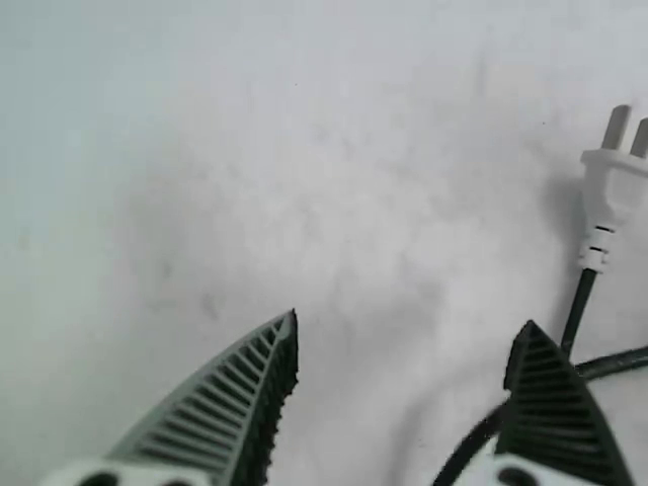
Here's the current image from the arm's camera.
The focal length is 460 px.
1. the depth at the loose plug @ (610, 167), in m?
0.161
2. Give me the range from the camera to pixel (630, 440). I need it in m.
0.138
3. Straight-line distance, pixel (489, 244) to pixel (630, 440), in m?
0.073
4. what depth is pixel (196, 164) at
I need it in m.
0.201
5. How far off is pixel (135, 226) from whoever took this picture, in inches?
7.9
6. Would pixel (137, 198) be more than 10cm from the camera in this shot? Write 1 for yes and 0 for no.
1
